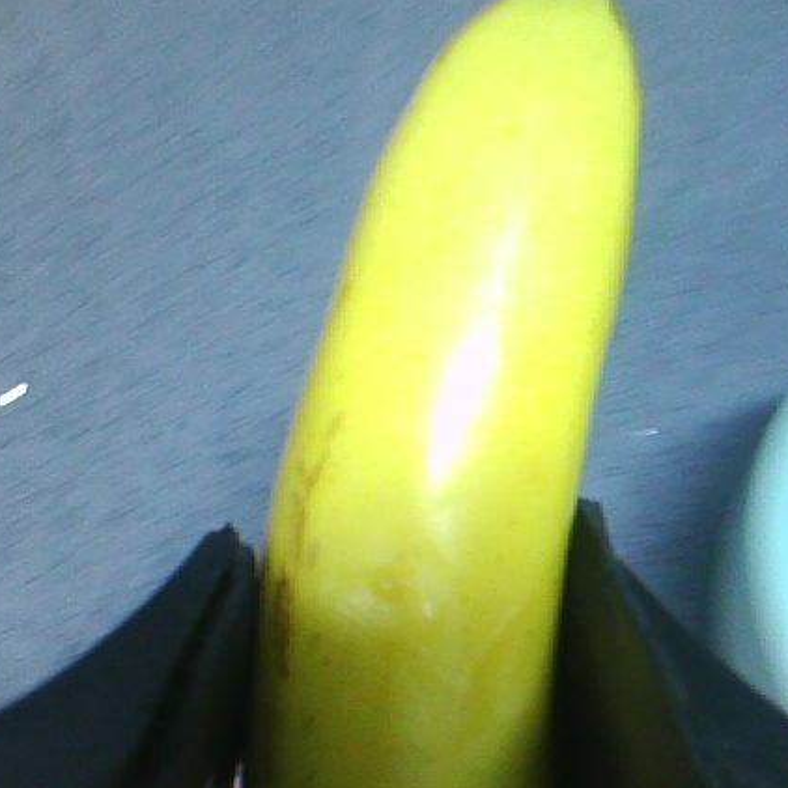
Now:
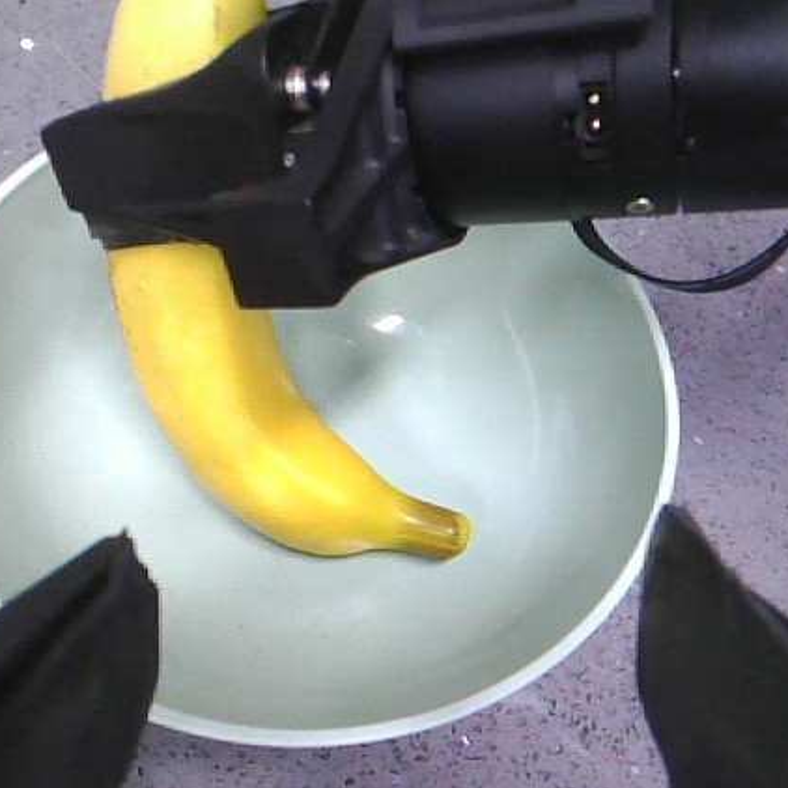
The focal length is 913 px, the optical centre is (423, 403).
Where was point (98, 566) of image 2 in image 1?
on the gripper
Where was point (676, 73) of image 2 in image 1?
out of view
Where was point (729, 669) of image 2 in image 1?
on the gripper
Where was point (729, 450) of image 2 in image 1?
out of view
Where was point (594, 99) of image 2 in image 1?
out of view
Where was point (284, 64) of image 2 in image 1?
out of view
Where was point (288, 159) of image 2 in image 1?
out of view
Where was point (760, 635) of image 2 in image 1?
on the gripper
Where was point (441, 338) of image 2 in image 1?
out of view
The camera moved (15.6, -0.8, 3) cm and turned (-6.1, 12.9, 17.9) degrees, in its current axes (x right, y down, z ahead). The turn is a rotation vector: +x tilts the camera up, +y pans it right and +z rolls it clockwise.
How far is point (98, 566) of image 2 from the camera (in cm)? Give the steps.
Match in image 1: it moves with the camera, so can't triangulate
Depth by eye ~ 9.6 cm
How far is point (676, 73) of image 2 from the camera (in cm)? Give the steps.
Match in image 1: out of view, so can't triangulate
Depth by eye ~ 16.3 cm
